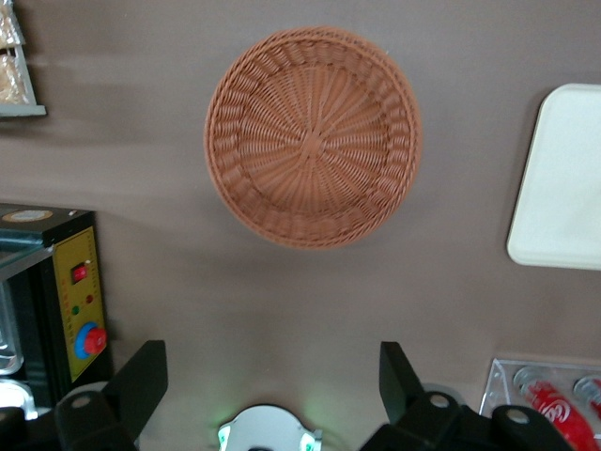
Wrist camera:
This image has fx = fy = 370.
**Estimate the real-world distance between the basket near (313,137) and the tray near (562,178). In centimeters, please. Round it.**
Roughly 38 centimetres.

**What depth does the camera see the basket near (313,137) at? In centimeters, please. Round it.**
Roughly 54 centimetres.

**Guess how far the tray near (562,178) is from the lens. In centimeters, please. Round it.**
Roughly 54 centimetres.

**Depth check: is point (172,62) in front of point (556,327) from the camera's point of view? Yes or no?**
Yes.

